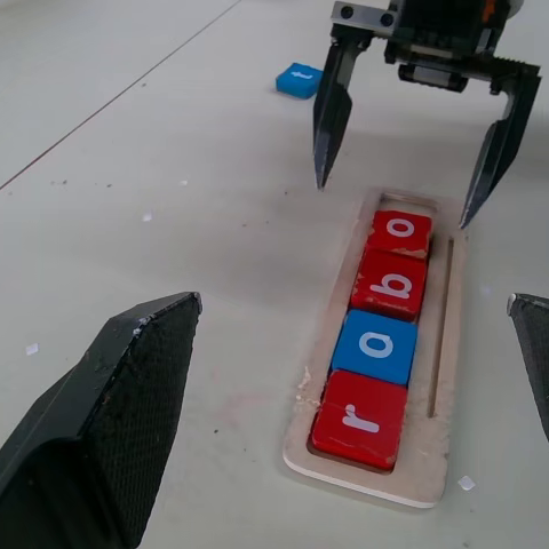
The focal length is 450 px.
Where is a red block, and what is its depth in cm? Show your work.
Position in the image: (358, 422)
Edges: (350, 459), (371, 378)
Apparent size = sqrt((371 - 350)**2 + (459 - 378)**2) = 84 px
Physical size ~ 3.1 cm
Depth = focal length * physical size / apparent size = 450 * 3.1 / 84 = 16.6 cm
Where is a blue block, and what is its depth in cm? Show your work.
Position in the image: (376, 345)
Edges: (339, 338), (413, 354)
Apparent size = sqrt((413 - 339)**2 + (354 - 338)**2) = 76 px
Physical size ~ 3.1 cm
Depth = focal length * physical size / apparent size = 450 * 3.1 / 76 = 18.4 cm
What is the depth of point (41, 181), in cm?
26.2
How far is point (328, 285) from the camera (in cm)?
21.6
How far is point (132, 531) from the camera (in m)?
0.068
